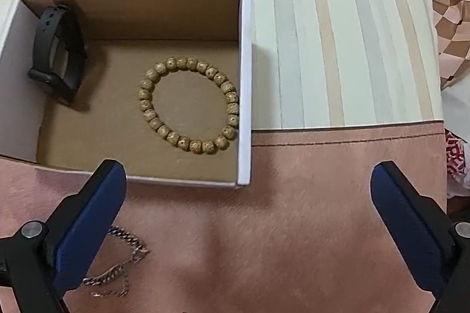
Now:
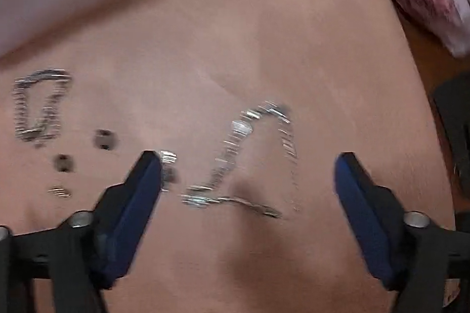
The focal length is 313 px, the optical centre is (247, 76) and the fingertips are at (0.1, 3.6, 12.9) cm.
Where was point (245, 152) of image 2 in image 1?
out of view
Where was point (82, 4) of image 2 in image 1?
[179, 184]
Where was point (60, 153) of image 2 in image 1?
[130, 312]
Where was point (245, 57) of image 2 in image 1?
[329, 287]
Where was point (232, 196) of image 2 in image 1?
out of view
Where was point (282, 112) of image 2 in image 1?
out of view
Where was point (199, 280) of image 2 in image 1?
out of view
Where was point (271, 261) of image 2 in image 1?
out of view
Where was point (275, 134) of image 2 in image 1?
out of view
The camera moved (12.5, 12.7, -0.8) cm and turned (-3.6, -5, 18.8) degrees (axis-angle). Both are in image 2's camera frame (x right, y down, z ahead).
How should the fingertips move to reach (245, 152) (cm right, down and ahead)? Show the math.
In image 1: out of view, so can't triangulate
Estimated depth ≈ 18.0 cm
Right of the camera = (x - centre x) * depth / focal length = (245 - 247) * 18.0 / 313 = -0.1 cm
Down from the camera = (y - centre y) * depth / focal length = (152 - 76) * 18.0 / 313 = 4.4 cm
Offset = (right, down, depth) - fingertips = (-0.1, 4.4, 18.0) - (0.1, 3.6, 12.9) = (-0.2, 0.8, 5.1) cm
Would closing now pinch that exact spot? no
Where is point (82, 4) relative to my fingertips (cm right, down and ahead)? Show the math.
In image 1: (179, 184)
Lens distortion: too large to triangulate
Estimated depth ≈ 21.8 cm
Right of the camera ≈ -13.0 cm
Down from the camera ≈ -5.7 cm
Offset = (right, down, depth) - fingertips = (-13.0, -5.7, 21.8) - (0.1, 3.6, 12.9) = (-13.1, -9.3, 8.9) cm
Would closing now pinch that exact spot? no
